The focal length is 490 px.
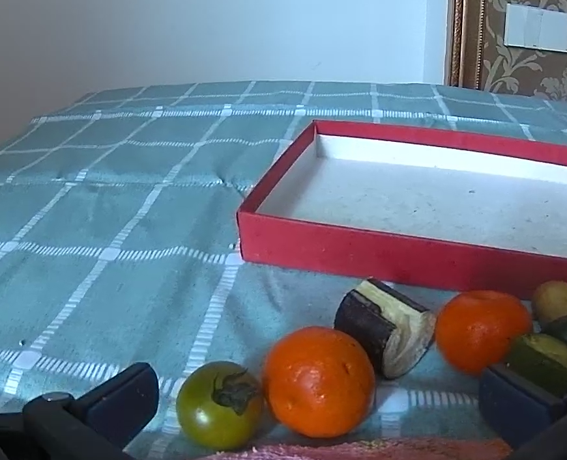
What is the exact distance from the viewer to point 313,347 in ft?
0.55

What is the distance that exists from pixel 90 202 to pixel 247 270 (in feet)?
0.55

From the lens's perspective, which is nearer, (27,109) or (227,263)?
(227,263)

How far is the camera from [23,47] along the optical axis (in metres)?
0.82

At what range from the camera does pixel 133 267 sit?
0.29m

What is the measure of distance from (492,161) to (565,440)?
35.4cm

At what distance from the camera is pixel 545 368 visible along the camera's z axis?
0.499 ft

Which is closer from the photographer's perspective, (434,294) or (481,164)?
(434,294)

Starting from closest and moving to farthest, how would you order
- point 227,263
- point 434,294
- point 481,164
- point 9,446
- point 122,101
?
point 9,446, point 434,294, point 227,263, point 481,164, point 122,101

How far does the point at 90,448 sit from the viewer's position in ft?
0.24

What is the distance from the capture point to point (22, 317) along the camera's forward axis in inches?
9.76

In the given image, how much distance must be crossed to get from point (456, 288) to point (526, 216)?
11.8cm

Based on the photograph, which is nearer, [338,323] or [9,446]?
[9,446]

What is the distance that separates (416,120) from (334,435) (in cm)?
43.5

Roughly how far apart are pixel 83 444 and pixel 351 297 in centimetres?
15.0

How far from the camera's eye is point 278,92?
66.0 centimetres

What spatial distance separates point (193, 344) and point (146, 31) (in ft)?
2.59

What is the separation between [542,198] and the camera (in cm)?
34.8

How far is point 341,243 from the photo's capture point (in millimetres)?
259

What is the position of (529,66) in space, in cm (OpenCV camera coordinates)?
(50.0, -34.5, 87.0)

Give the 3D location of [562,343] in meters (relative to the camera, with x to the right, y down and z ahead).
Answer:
(0.113, 0.046, 0.170)

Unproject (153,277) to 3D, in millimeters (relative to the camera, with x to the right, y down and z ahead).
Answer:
(-76, 27, 278)

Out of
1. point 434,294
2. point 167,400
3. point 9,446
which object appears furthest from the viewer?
point 434,294
